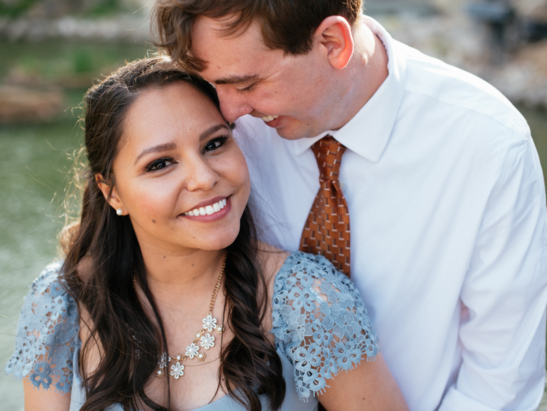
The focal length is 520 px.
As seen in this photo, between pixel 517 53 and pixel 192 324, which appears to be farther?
pixel 517 53

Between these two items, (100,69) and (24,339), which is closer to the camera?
(24,339)

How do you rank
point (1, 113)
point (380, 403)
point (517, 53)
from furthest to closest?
point (517, 53) → point (1, 113) → point (380, 403)

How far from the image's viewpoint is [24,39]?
1294 cm

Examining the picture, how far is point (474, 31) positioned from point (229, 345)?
8.40 meters

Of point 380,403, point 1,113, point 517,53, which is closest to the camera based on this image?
point 380,403

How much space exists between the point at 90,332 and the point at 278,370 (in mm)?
609

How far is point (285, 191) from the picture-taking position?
69.1 inches

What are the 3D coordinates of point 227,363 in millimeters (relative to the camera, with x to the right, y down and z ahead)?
(-131, 453, 1496)

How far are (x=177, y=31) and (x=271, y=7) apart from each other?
0.80ft

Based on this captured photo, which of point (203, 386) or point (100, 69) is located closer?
point (203, 386)

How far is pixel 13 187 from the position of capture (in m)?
5.01

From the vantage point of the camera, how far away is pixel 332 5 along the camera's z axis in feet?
4.58

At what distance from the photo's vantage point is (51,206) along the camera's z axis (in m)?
4.68

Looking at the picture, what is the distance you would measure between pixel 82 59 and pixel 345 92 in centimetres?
808

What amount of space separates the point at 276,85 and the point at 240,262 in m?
0.57

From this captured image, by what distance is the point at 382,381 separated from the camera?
1.48 meters

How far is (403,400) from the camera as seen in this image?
1.54m

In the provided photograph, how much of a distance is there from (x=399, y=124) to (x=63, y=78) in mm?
7855

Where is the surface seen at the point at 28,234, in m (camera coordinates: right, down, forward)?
(-2.03, 0.24, 4.33)

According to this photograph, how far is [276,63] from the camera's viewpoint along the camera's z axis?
1.40 m

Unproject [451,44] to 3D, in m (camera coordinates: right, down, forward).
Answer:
(3.08, -2.78, 9.00)

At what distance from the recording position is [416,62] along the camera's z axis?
1.60 meters
